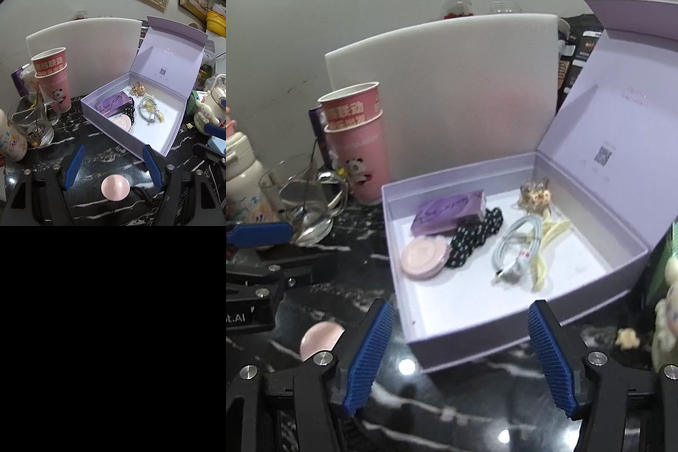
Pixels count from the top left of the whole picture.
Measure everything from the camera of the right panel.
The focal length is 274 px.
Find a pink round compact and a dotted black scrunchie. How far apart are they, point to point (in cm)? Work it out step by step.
Pink round compact: at (423, 259), depth ≈ 28.3 cm
Dotted black scrunchie: at (473, 235), depth ≈ 29.6 cm
Difference across the image ≈ 5.8 cm
Depth difference = 29.6 − 28.3 = 1.3 cm
Straight-line distance = √(difference across the image² + depth difference²) = √(5.8² + 1.3²) = 5.9 cm
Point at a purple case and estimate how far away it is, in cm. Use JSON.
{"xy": [447, 211], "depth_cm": 32.2}
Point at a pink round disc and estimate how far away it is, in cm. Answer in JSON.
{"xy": [320, 337], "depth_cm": 21.4}
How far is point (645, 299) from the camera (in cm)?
22.2
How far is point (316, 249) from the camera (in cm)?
34.4
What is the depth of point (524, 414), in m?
0.171
